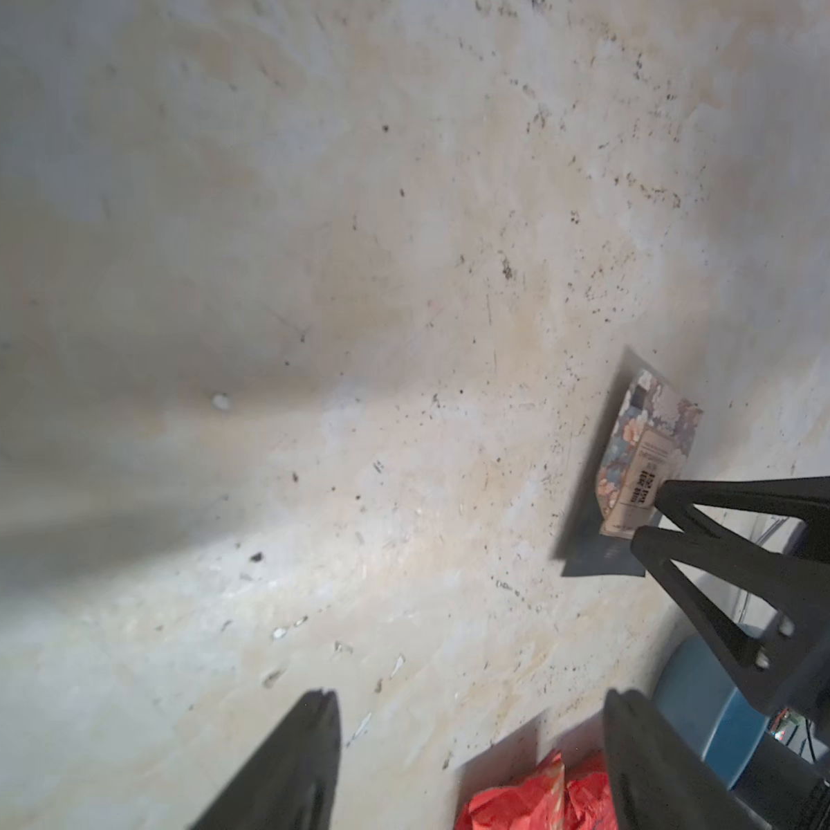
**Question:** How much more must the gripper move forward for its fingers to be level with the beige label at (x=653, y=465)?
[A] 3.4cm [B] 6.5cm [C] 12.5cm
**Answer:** [C]

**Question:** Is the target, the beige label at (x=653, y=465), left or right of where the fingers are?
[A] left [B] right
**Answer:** [B]

